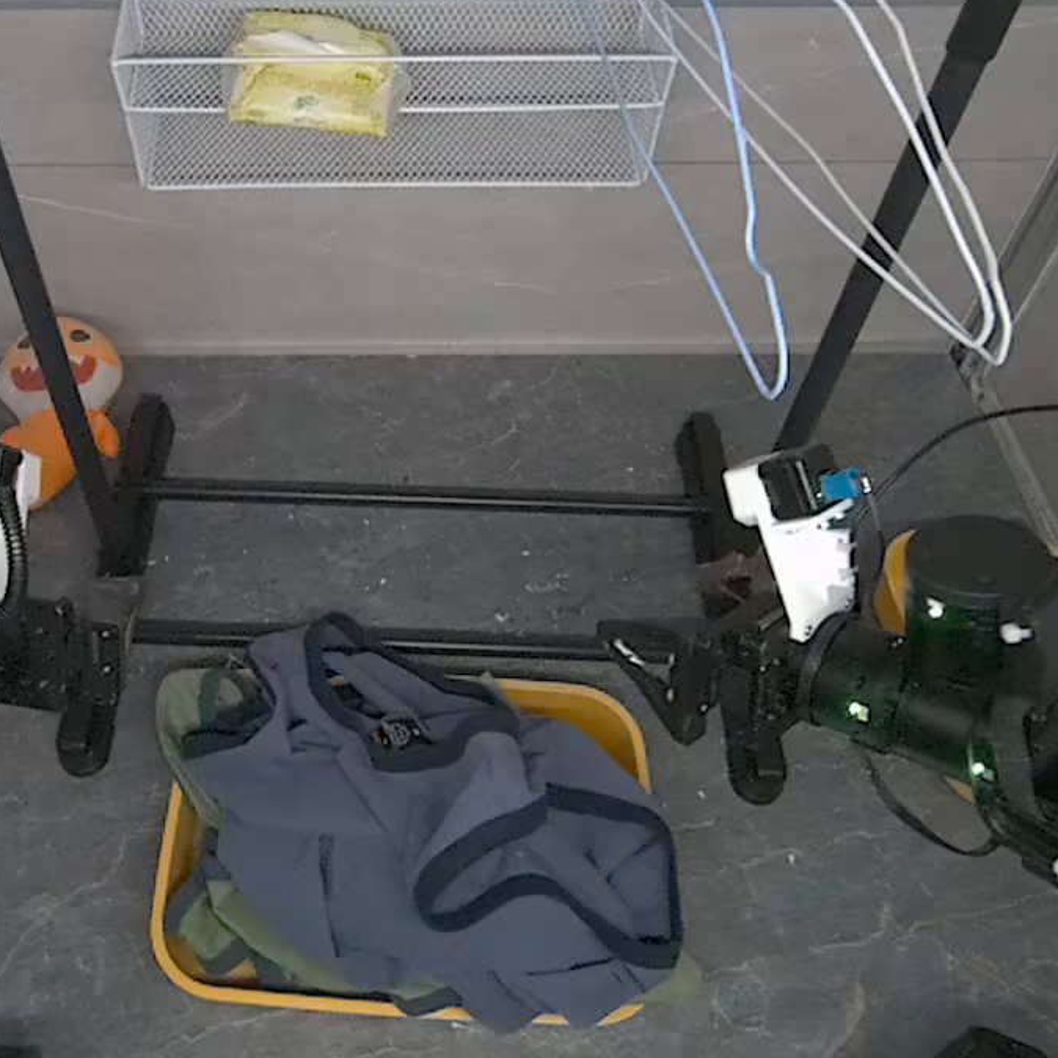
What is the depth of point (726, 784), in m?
0.926
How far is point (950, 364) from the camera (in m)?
1.268
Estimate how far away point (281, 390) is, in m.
1.230
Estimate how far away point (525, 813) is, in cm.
70.1
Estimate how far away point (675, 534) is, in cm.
109.0
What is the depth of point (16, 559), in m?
0.563
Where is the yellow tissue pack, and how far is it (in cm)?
(292, 68), 87.9 cm
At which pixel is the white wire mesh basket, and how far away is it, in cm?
(259, 83), 88.3 cm
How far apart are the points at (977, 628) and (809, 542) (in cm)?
10.0
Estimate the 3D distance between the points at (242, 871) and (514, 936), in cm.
19.2
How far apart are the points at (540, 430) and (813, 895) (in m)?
0.492
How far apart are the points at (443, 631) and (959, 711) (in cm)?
54.4
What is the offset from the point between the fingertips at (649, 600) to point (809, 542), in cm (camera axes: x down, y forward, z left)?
-4.2, -9.9, -5.5
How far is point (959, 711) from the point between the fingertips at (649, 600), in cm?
18.4
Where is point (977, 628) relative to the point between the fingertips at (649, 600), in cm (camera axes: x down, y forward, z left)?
-1.2, -18.7, -9.2
